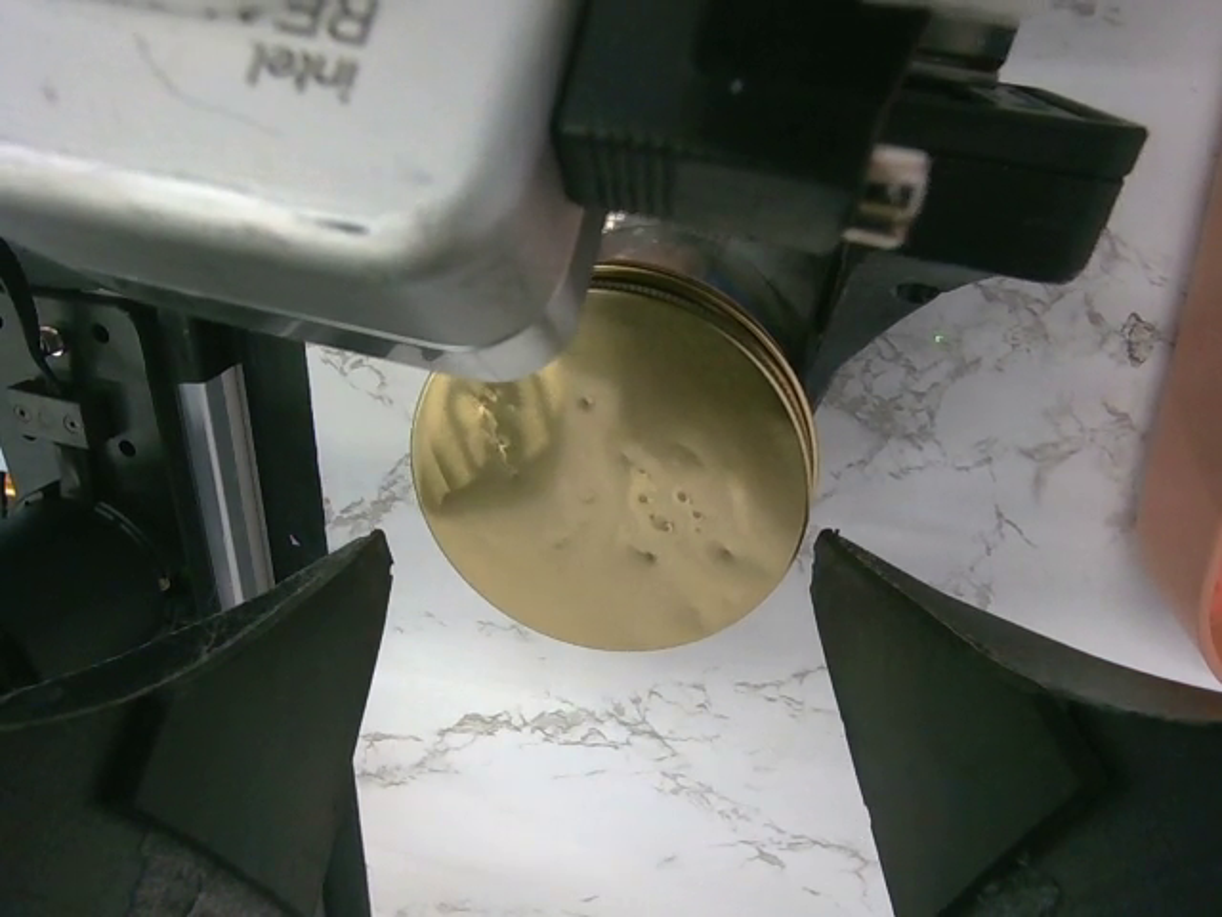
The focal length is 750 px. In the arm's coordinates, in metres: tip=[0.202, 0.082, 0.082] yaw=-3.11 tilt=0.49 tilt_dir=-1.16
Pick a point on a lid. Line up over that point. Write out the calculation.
Lid: at (611, 469)
Where the gripper would land: (605, 547)
Error right in the picture ≈ 0.002 m
Error up in the picture ≈ 0.019 m
Picture right, in the arm's axes = (cos(yaw), sin(yaw)) = (cos(-3.11), sin(-3.11)) = (-1.000, -0.032)
Picture up, in the arm's axes = (-sin(yaw), cos(yaw)) = (0.032, -1.000)
Move = error right × picture right + error up × picture up = 0.002 × (-1.000, -0.032) + 0.019 × (0.032, -1.000) = (-0.001, -0.019) m
Target = tip + move = (0.202, 0.082) + (-0.001, -0.019) = (0.201, 0.063) m
Distance to move = √((-0.001)² + (-0.019)²) = 0.019 m
Lined up before the move (within 0.02 m)? 0.019 < 0.02, so yes
